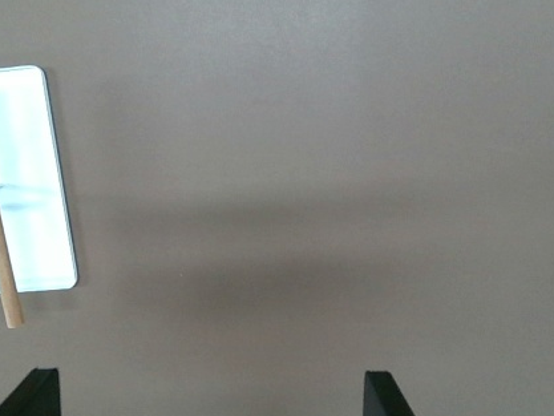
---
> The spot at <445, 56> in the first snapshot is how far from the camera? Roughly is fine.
52 cm
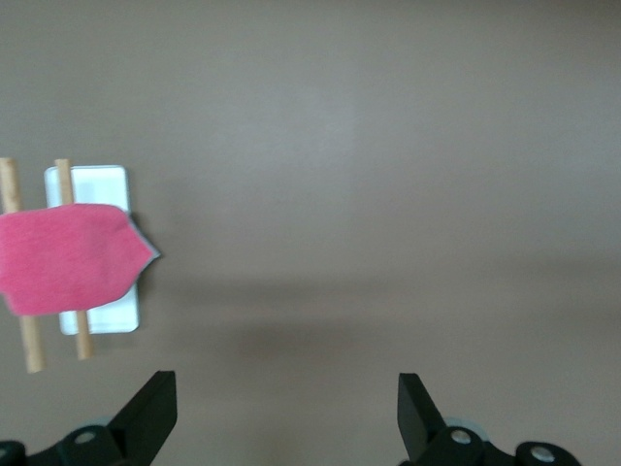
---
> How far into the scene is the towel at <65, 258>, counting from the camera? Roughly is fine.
44 cm
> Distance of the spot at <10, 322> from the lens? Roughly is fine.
55 cm
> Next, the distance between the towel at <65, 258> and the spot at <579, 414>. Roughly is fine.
80 cm
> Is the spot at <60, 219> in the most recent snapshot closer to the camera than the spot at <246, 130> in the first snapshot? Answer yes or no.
Yes
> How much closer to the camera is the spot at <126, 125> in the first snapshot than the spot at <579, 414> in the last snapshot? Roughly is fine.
9 cm
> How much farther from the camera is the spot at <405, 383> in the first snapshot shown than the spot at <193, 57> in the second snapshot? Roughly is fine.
8 cm
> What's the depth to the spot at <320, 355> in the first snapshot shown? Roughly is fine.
59 cm
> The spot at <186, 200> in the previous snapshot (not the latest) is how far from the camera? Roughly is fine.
55 cm
